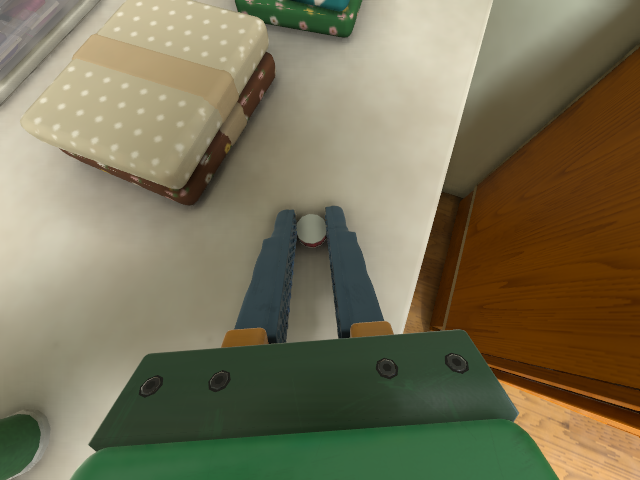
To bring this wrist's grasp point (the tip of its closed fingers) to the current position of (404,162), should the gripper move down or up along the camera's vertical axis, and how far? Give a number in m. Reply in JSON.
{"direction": "up", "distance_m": 0.045}

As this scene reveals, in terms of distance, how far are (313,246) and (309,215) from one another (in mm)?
21

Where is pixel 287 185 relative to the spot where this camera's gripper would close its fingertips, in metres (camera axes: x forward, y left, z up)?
(0.018, 0.018, 0.027)

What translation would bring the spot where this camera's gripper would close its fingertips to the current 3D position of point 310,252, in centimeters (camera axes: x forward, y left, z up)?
(0.2, 0.0, -2.3)

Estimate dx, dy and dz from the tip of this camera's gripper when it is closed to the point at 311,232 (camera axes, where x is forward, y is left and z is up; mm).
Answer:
(-6, -1, -9)

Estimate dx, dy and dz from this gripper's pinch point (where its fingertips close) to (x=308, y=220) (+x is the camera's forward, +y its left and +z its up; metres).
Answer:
(-0.004, 0.001, -0.001)

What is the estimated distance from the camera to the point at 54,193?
18.6 centimetres

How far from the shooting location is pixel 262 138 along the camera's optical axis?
0.20m

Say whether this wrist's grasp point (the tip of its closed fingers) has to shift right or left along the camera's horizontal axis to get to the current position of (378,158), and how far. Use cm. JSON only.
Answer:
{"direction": "right", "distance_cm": 5.1}

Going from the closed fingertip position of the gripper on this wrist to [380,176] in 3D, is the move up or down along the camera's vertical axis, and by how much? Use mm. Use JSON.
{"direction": "up", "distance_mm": 34}

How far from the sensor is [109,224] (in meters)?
0.18

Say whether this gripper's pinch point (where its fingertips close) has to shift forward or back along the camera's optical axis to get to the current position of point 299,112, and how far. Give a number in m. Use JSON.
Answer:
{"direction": "forward", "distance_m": 0.037}

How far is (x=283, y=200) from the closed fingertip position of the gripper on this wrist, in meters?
0.03

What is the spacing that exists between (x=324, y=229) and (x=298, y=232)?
0.02m

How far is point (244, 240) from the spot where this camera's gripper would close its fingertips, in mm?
49

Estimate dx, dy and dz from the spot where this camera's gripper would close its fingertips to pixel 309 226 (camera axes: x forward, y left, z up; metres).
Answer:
(-0.005, 0.001, -0.005)

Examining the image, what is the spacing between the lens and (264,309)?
0.281 feet

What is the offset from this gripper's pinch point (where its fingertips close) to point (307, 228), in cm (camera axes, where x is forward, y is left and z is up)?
(-0.5, 0.2, -0.7)

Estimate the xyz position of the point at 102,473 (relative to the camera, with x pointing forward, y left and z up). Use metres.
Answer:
(0.042, 0.036, -0.039)

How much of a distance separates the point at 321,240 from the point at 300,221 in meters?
0.02
